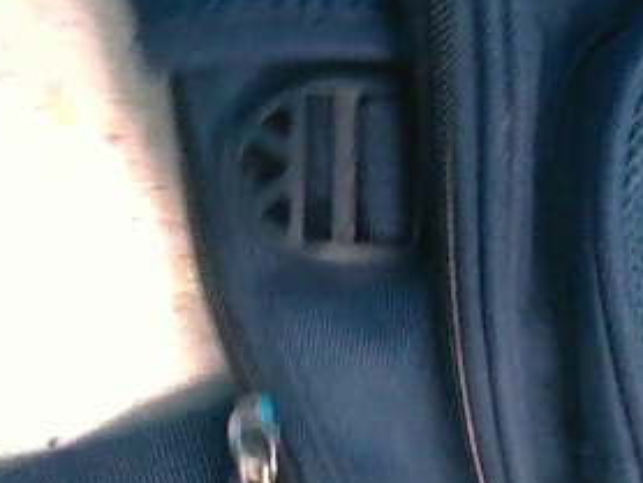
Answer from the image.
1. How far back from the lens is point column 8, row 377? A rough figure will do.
approx. 17 cm
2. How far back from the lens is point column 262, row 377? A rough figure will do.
approx. 17 cm
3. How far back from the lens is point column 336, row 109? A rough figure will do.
approx. 16 cm
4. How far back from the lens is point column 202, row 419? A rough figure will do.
approx. 18 cm
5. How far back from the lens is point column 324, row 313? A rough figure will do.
approx. 16 cm
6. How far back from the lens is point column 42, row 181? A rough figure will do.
approx. 17 cm
